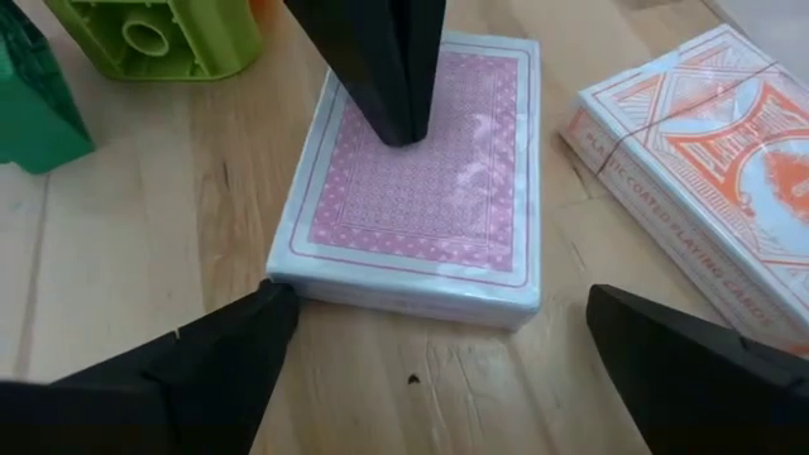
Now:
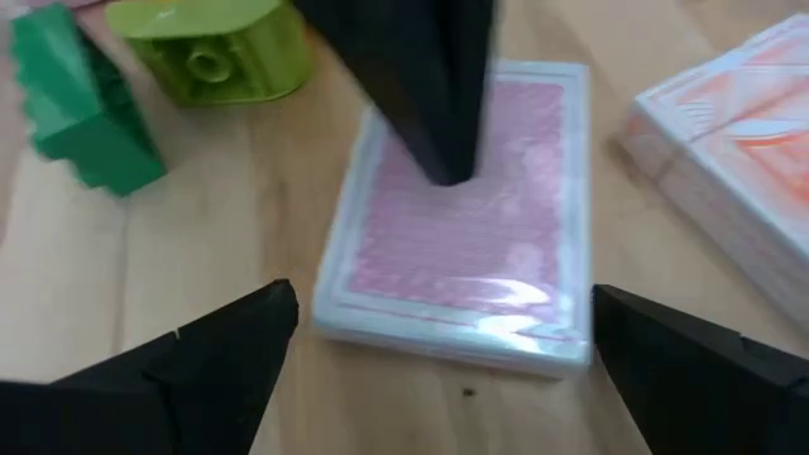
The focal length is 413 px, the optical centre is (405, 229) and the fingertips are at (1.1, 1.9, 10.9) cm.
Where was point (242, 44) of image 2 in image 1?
[183, 16]
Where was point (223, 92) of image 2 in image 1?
[161, 68]
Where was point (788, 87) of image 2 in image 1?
[714, 91]
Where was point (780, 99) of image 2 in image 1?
[706, 101]
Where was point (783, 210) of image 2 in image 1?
[706, 202]
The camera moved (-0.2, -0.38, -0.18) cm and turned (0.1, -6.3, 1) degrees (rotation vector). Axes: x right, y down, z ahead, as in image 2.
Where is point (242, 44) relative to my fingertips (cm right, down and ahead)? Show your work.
Same point in image 1: (183, 16)
Lens distortion: small, but the shift is too small to rely on once the turn is undone
Depth ≈ 13.7 cm
Right of the camera = (x - centre x) · depth / focal length = (242 - 405) · 13.7 / 413 = -5.4 cm
Down from the camera = (y - centre y) · depth / focal length = (44 - 229) · 13.7 / 413 = -6.1 cm
Offset = (right, down, depth) - fingertips = (-5.4, -6.1, 13.7) - (1.1, 1.9, 10.9) = (-6.5, -8.0, 2.8) cm
Between the fingers? no
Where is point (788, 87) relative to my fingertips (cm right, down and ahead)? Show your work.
Same point in image 1: (714, 91)
Lens distortion: small
With the camera's turn undone = (714, 91) rotated by (-0.1, 6.3, -1) degrees = (788, 72)
Shift in y = 72 - 87 = -15 px
Pixels from centre = 72 - 229 = -157 px
Depth = (focal length · move down - pixels from centre · move ahead) / shift = (413 · (-0.38) - (-157) · (-0.18)) / (-15) = (-156.94 - 28.26) / (-15) = -185.2 / (-15) = 12.3 cm
Right of the camera = (x - centre x) · depth / focal length = (788 - 405) · 12.3 / 413 = 11.4 cm
Down from the camera = (y - centre y) · depth / focal length = (87 - 229) · 12.3 / 413 = -4.2 cm
Offset = (right, down, depth) - fingertips = (11.4, -4.2, 12.3) - (1.1, 1.9, 10.9) = (10.3, -6.1, 1.4) cm
Between the fingers? no
